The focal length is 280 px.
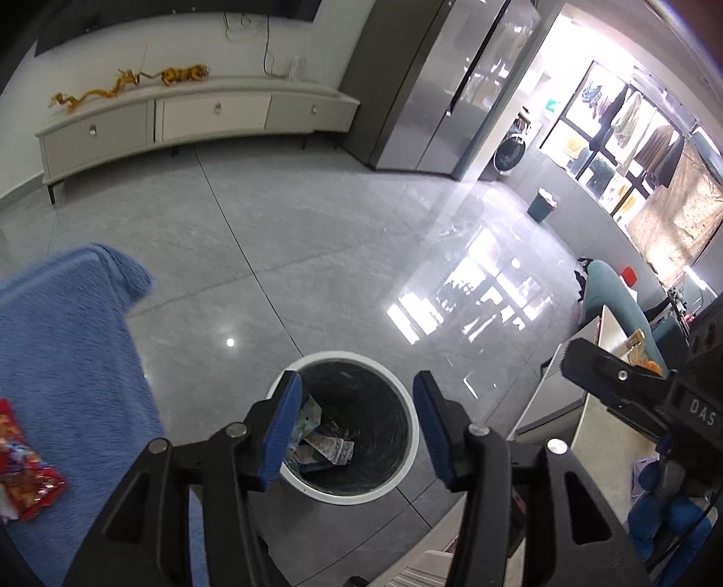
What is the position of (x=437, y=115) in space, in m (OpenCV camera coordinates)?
(0.506, -1.199, 1.408)

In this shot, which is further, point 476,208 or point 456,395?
point 476,208

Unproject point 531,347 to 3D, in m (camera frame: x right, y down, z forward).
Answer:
(0.833, 0.208, 1.132)

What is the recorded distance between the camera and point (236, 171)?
3.819 feet

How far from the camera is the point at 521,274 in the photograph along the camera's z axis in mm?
1541

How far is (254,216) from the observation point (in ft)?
3.30

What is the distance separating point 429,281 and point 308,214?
582 mm

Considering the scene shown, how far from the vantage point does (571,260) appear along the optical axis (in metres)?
2.37

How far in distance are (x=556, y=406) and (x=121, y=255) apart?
0.90 meters

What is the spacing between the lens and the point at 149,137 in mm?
848

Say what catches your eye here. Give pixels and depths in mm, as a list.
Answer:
- white bin (344,425): 564 mm

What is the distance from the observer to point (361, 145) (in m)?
1.57

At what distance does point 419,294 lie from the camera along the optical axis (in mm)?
1057

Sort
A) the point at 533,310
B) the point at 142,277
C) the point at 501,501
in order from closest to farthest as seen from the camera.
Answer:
the point at 501,501
the point at 142,277
the point at 533,310

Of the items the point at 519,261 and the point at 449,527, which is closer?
the point at 449,527

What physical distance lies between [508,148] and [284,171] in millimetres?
2342

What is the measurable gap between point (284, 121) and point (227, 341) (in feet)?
4.15

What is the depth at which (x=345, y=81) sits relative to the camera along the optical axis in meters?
1.43
